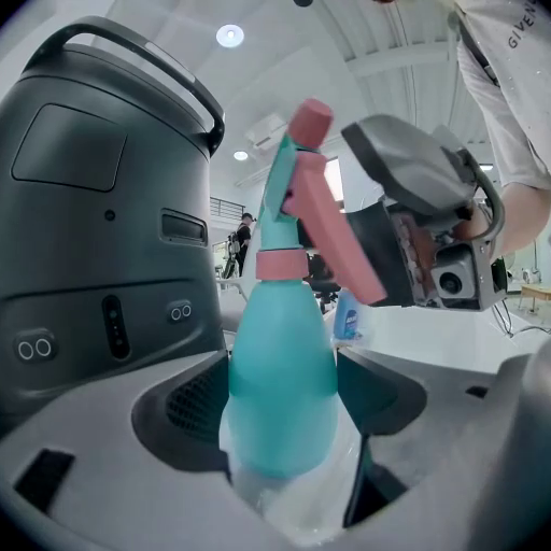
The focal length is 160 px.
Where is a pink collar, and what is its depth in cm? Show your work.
Position in the image: (280, 264)
Endpoints: (256, 265), (306, 263)
Apparent size = √((306 - 256)² + (265 - 263)²) = 50 px
Physical size ≈ 2.6 cm
Distance from the camera = focal length × physical size / apparent size = 160 × 2.6 / 50 = 8.3 cm
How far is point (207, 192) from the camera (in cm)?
36.3
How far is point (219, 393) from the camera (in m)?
0.07
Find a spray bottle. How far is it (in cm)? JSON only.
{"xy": [280, 386], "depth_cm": 6.6}
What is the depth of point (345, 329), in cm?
27.4
